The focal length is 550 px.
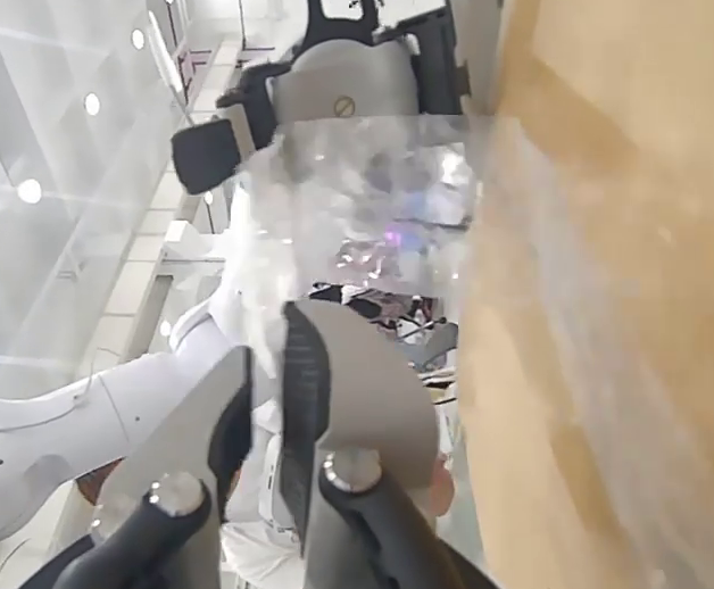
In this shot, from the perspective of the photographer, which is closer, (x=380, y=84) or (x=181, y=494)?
(x=181, y=494)

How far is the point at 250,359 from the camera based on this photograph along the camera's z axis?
0.11 meters

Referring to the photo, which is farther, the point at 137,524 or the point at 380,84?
the point at 380,84

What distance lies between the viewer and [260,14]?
6184mm

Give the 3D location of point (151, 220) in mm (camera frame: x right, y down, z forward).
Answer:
(-2346, -860, 6028)

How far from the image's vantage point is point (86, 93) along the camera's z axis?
5285 millimetres

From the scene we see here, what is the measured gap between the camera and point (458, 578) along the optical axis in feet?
0.24

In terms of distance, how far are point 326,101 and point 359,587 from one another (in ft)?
0.63

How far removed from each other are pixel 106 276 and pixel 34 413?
554.1cm

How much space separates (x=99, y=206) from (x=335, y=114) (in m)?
5.94

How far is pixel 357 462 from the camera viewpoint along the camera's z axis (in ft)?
0.28

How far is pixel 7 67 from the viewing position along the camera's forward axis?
426.7 centimetres

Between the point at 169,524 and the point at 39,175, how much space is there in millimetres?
5627

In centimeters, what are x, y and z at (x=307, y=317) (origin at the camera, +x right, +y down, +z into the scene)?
(-1.1, 0.5, 11.2)

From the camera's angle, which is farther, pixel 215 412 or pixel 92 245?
pixel 92 245

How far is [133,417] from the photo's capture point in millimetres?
489

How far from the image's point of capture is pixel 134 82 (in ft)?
19.71
